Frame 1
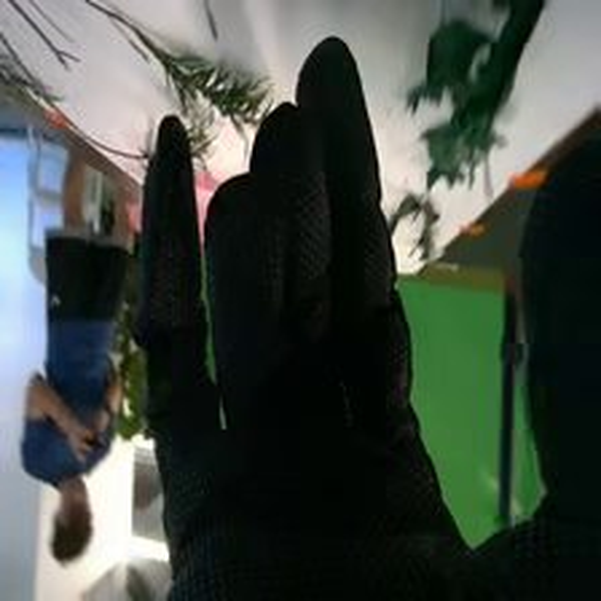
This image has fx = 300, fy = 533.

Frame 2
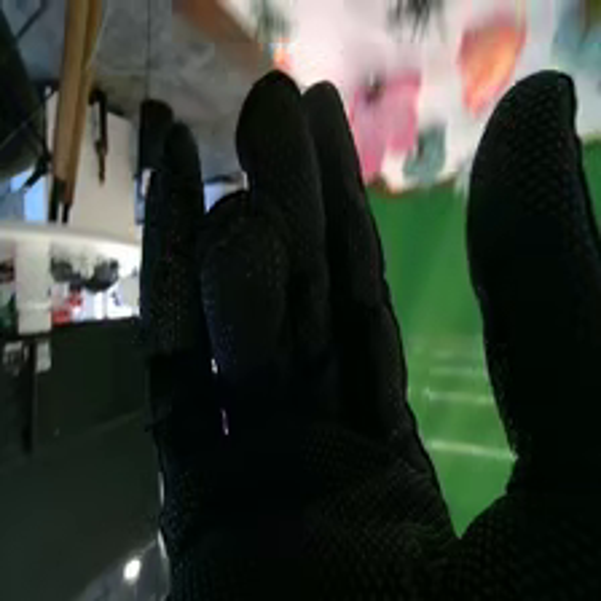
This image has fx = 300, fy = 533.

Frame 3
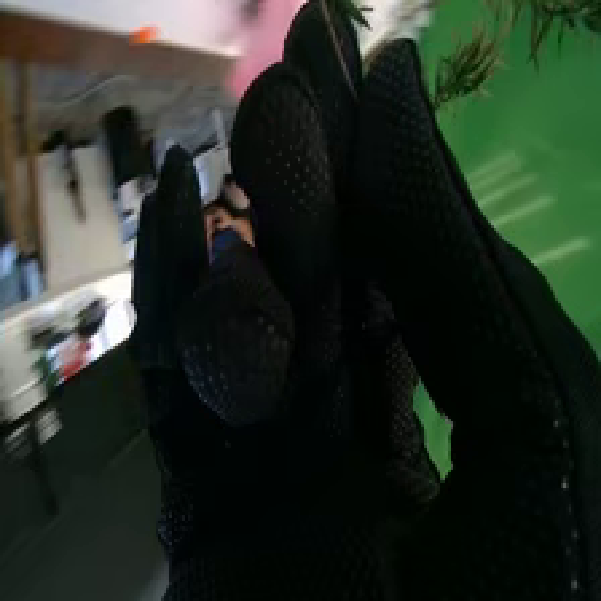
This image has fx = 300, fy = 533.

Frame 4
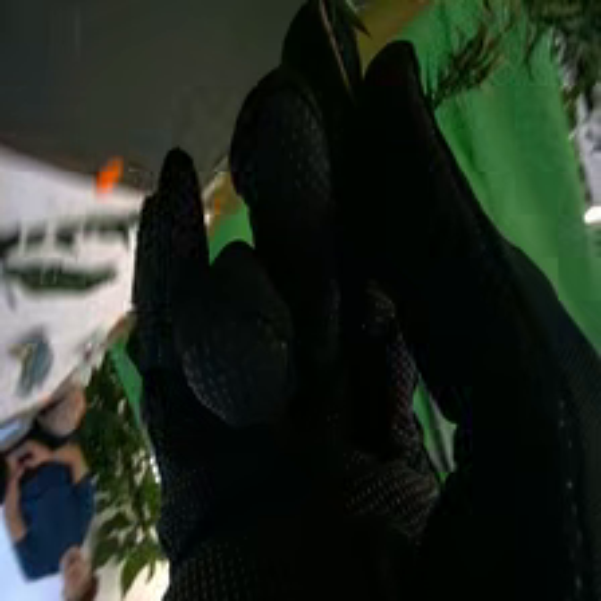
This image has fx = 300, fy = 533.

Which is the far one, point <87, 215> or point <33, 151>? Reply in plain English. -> Point <87, 215> sits farther back.
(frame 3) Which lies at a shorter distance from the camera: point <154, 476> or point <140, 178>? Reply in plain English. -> Looks like point <154, 476>.
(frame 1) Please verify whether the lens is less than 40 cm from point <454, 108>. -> yep
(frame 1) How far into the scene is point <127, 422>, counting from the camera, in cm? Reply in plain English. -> About 279.5 cm.
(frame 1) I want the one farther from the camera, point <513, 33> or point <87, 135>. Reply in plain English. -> Point <87, 135>, I'd say.
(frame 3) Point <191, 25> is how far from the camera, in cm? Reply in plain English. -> Close to 21.0 cm.
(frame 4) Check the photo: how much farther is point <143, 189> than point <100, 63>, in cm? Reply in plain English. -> It's 9.5 cm deeper.
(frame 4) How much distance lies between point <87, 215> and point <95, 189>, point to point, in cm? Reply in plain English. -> The distance is about 2.1 cm.
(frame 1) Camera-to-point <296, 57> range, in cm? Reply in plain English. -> Depth: 13.8 cm.
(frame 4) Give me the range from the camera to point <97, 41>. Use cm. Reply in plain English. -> Its depth is about 13.7 cm.
